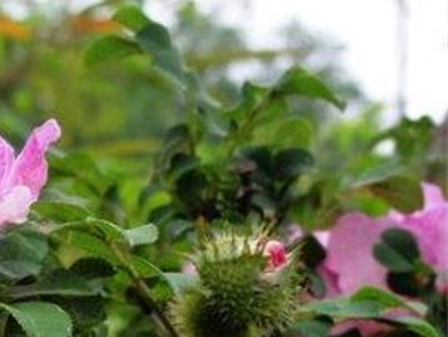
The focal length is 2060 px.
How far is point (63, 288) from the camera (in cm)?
39.4
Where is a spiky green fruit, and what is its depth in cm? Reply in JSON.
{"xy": [235, 294], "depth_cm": 40.4}
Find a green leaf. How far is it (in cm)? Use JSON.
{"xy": [54, 287], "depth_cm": 39.4}
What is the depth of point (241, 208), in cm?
47.1
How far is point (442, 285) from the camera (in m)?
0.479
